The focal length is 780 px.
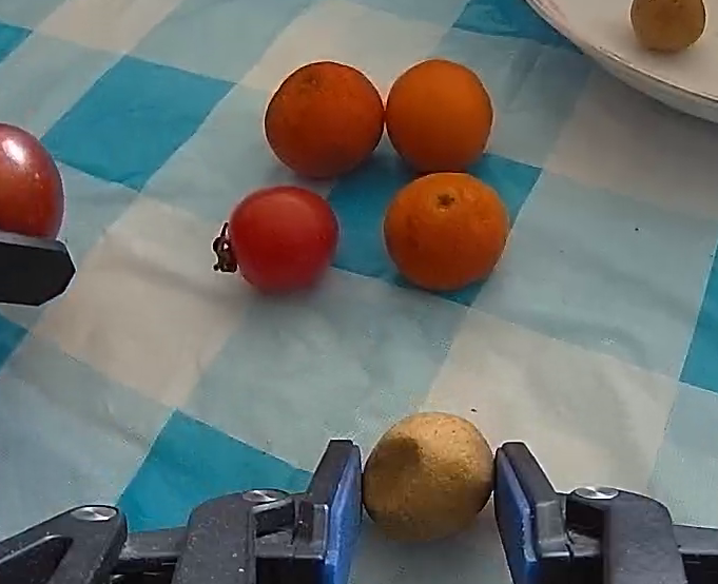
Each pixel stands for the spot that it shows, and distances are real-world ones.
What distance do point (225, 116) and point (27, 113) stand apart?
82 mm

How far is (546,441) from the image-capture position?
175 mm

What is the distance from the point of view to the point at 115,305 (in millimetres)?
215

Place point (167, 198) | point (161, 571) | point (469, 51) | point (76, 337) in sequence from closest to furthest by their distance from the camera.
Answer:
point (161, 571) < point (76, 337) < point (167, 198) < point (469, 51)

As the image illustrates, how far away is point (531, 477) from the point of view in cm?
11.7

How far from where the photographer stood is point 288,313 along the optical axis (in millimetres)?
207

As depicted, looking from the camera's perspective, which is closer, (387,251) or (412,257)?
(412,257)

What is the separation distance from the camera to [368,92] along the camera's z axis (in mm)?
219

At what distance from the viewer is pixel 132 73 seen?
10.93 inches

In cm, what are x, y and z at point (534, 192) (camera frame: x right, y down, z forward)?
(5.0, -2.9, 22.1)

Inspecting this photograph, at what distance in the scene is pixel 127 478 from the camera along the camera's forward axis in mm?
183

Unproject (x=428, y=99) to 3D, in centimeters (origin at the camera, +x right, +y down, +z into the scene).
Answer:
(1.9, -5.4, 21.5)

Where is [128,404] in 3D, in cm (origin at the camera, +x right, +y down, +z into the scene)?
(-6.0, 2.9, 19.6)

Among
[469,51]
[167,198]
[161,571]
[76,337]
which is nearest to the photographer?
[161,571]

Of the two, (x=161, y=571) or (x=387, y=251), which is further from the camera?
(x=387, y=251)

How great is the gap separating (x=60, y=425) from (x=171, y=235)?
0.217 feet

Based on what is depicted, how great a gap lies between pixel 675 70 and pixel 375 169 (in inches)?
4.10

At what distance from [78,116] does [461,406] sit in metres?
0.177

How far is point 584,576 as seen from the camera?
0.303 feet

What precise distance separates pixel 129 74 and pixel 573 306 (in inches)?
7.28

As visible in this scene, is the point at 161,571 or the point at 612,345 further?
the point at 612,345

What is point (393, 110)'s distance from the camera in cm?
22.1

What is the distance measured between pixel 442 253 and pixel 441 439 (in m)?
0.066
